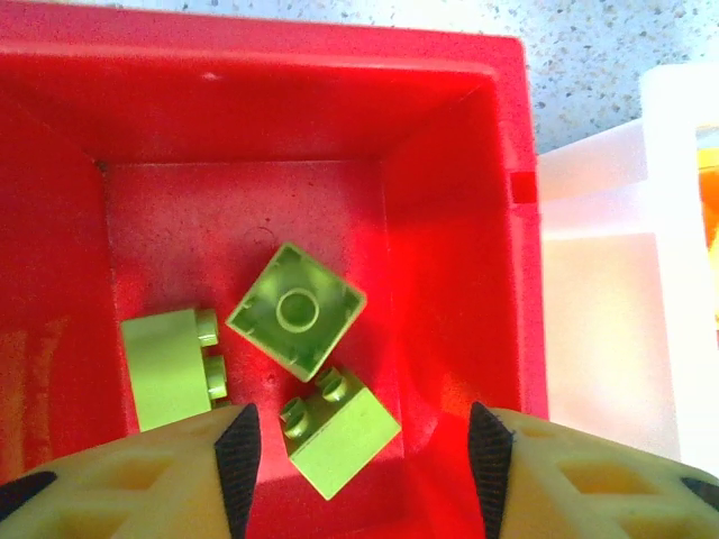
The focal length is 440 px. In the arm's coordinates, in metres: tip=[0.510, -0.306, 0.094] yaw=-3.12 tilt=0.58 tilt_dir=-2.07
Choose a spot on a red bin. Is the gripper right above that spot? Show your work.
Red bin: pixel (461, 134)
Spot straight below the gripper: (320, 381)
Error right in the image ≈ 0.028 m
Error up in the image ≈ 0.069 m
Image right, in the arm's axes = (cos(yaw), sin(yaw)) = (cos(-3.12), sin(-3.12)) = (-1.000, -0.022)
Image up, in the arm's axes = (-sin(yaw), cos(yaw)) = (0.022, -1.000)
Move = error right × image right + error up × image up = 0.028 × (-1.000, -0.022) + 0.069 × (0.022, -1.000) = (-0.026, -0.070) m
New position = tip + move = (0.510, -0.306) + (-0.026, -0.070) = (0.484, -0.376) m
Length of the move = √((-0.026)² + (-0.070)²) = 0.075 m
Lined up (within 0.02 m)? 0.075 ≥ 0.02, so no
